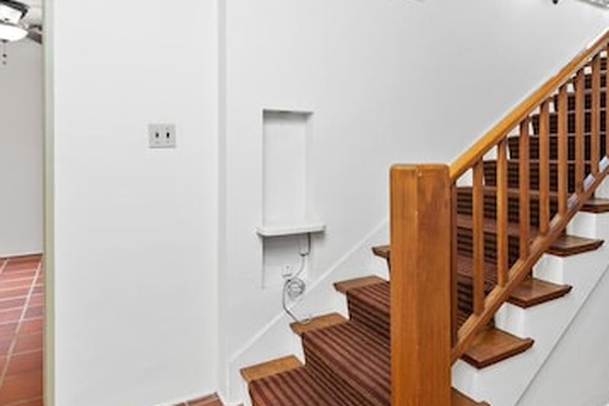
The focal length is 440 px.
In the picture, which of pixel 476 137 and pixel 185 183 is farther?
pixel 476 137

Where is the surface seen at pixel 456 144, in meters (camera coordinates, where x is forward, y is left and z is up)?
(3.10, -1.13, 0.44)

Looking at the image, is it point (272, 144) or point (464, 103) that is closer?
point (272, 144)

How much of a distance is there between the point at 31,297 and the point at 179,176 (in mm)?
2869

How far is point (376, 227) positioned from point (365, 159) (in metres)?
0.45

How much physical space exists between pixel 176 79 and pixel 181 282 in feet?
3.49

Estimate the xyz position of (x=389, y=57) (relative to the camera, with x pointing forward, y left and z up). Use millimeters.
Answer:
(2699, -559, 948)

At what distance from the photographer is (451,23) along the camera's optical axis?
2946 millimetres

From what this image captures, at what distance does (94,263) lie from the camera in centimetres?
230

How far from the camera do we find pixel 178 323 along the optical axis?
98.2 inches

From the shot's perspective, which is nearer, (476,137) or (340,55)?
(340,55)

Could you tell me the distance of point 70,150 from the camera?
219 cm

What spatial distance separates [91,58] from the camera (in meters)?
2.17

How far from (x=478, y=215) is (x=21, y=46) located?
20.0 ft

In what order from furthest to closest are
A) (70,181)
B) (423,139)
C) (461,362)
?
(423,139), (70,181), (461,362)

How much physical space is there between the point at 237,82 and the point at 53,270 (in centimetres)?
122

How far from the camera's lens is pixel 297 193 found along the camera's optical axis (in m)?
2.61

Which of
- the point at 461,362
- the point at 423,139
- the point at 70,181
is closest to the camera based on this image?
the point at 461,362

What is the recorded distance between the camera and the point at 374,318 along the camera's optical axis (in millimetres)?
2345

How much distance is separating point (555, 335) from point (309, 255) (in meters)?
1.34

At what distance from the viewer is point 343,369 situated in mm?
2090

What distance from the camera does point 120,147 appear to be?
2278 mm

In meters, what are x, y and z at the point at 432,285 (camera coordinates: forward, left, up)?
(1.46, -0.43, -0.27)
